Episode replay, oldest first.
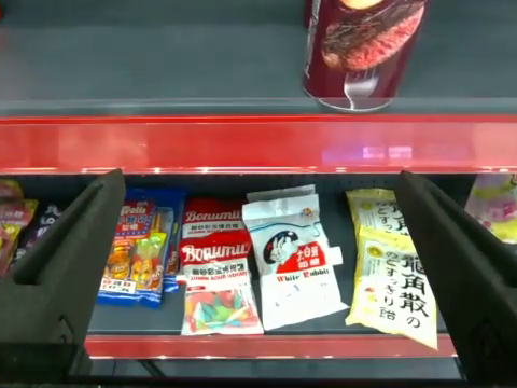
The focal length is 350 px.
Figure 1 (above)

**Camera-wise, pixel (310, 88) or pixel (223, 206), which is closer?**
Pixel (310, 88).

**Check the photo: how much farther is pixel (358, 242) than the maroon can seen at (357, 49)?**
Approximately 44 centimetres.

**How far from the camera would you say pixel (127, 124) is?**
Approximately 23 centimetres.

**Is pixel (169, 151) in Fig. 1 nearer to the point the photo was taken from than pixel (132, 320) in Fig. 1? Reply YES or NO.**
YES.

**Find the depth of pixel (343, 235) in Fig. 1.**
Approximately 68 centimetres.

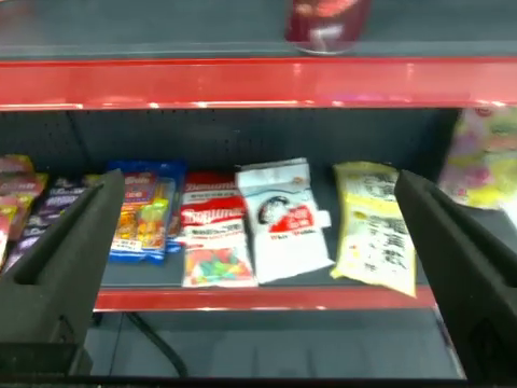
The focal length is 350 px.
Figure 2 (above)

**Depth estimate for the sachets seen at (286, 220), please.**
Approximately 65 centimetres.

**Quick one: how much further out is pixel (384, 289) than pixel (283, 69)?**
Approximately 32 centimetres.

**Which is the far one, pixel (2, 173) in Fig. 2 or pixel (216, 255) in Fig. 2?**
Pixel (2, 173) in Fig. 2.

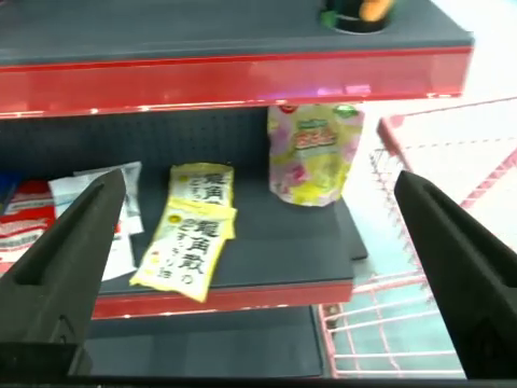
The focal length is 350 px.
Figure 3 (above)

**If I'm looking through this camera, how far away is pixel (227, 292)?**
Approximately 60 centimetres.

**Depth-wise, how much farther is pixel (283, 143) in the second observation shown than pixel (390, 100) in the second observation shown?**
Approximately 44 centimetres.

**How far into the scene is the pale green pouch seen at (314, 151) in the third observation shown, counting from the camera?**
Approximately 66 centimetres.

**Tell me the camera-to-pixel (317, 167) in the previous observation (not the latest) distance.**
Approximately 80 centimetres.

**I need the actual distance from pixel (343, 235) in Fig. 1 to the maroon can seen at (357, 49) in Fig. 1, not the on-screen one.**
Approximately 50 centimetres.

